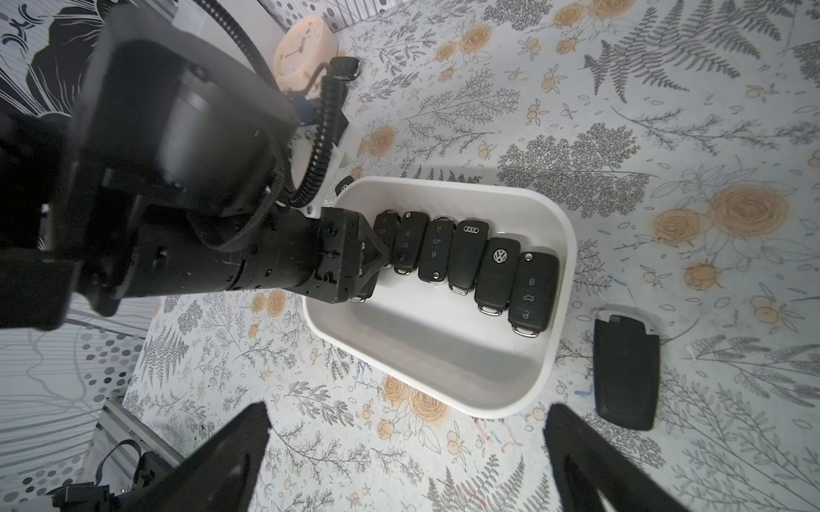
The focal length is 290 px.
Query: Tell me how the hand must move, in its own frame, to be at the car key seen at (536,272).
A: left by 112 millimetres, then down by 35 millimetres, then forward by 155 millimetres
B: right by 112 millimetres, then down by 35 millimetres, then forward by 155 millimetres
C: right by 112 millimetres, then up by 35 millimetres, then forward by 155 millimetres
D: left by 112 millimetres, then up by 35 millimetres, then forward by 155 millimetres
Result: B
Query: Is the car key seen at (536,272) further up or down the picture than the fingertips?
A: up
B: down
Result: A
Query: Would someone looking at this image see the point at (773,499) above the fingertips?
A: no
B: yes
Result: A
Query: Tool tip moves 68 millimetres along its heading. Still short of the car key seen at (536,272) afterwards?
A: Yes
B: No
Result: A
